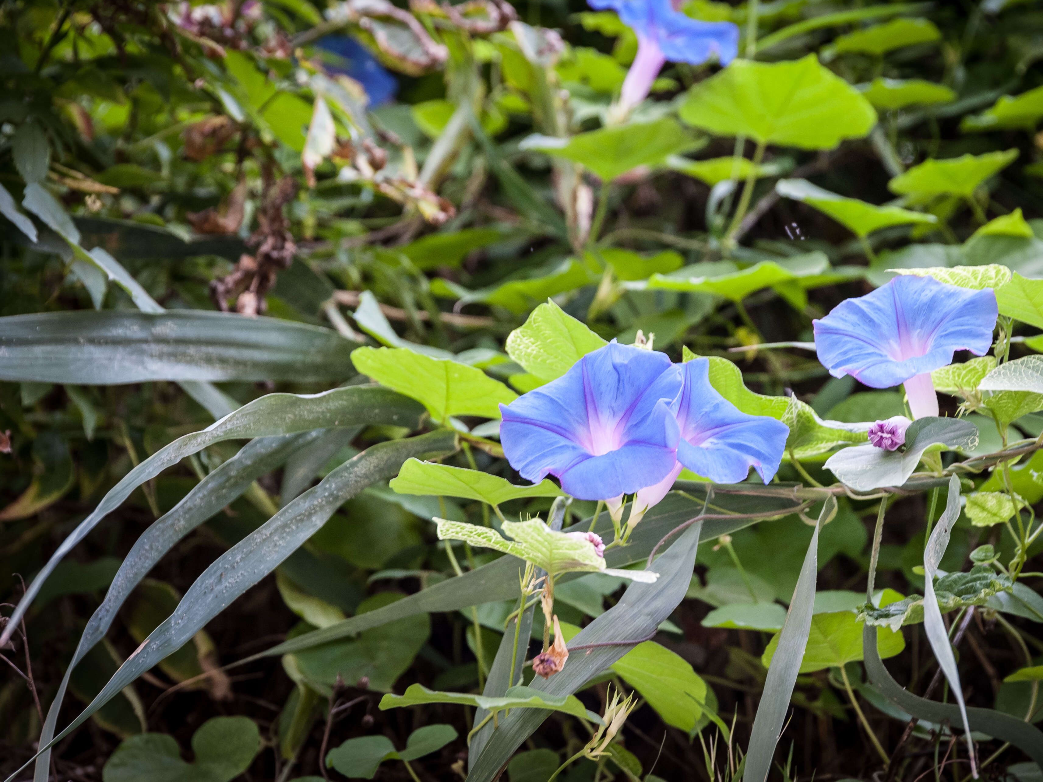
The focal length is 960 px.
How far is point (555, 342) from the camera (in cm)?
34.3
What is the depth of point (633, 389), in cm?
31.1
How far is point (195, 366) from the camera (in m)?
0.42
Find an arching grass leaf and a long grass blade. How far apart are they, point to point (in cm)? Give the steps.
Arching grass leaf: at (953, 714), depth ≈ 32.2 cm
Long grass blade: at (786, 663), depth ≈ 31.3 cm
Difference in the image plane ≈ 6.1 cm
Depth difference = 32.2 - 31.3 = 0.9 cm
Straight-line distance = √(difference in the image plane² + depth difference²) = √(6.1² + 0.9²) = 6.2 cm
